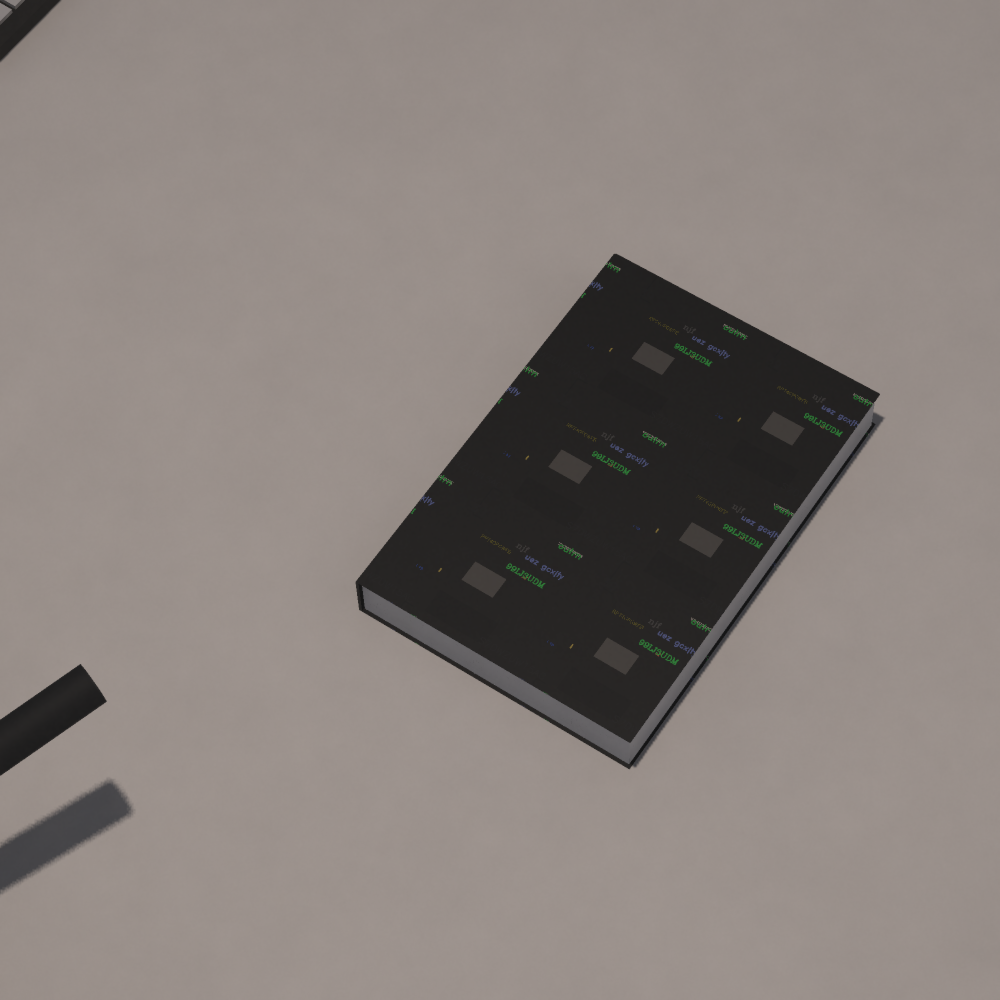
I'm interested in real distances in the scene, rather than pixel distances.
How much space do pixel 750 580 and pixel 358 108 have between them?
394mm

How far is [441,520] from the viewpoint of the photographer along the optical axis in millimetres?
1620

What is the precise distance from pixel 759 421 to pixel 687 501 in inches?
2.50

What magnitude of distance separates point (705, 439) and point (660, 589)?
0.10 m

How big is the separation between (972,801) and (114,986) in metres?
0.44

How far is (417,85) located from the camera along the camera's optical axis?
1808 mm

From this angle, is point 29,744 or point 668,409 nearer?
point 29,744

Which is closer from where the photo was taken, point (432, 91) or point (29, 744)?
point (29, 744)

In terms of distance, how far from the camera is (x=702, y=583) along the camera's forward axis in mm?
1597

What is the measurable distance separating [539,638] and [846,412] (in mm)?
214

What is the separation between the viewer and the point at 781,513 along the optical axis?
63.68 inches

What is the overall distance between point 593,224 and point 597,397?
0.14m

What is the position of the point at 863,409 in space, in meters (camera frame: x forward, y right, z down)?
(1.649, 0.195, -0.049)

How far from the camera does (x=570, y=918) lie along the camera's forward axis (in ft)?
5.04

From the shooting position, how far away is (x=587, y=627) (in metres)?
1.58

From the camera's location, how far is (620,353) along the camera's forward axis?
167.1 centimetres

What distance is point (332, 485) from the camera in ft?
5.48

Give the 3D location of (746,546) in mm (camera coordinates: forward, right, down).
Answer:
(1608, 129, 24)

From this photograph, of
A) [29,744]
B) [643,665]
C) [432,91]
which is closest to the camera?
[29,744]

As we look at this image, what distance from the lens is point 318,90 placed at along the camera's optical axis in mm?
1808

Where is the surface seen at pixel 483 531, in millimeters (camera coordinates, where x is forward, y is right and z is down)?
(1616, -9, 17)

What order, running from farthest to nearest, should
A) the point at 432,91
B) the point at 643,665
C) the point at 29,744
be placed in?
the point at 432,91 → the point at 643,665 → the point at 29,744
